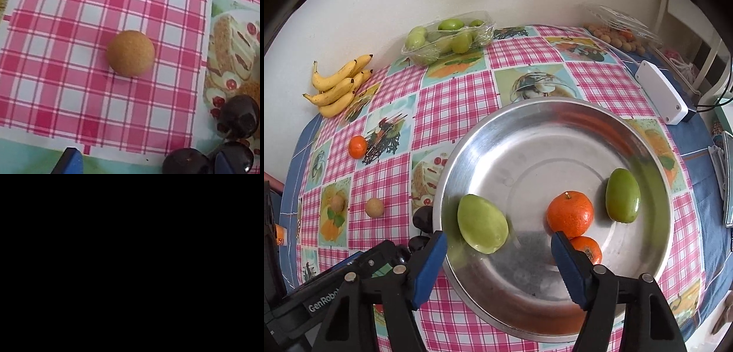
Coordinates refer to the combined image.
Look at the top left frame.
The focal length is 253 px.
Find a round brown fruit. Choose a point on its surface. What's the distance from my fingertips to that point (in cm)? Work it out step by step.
Where the fingertips would meet: pixel (147, 150), depth ≈ 13.1 cm
Round brown fruit: pixel (130, 53), depth ≈ 12.9 cm
Forward = object depth − fingertip depth = 12.9 − 13.1 = -0.2 cm
Right of the fingertips ≈ -0.8 cm
Down from the fingertips ≈ -5.1 cm
Total distance = √(forward² + right² + down²) = √((-0.2)² + (-0.8)² + (-5.1)²) = 5.2 cm
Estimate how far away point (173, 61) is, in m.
0.16
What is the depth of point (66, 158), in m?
0.11
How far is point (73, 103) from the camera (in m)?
0.14
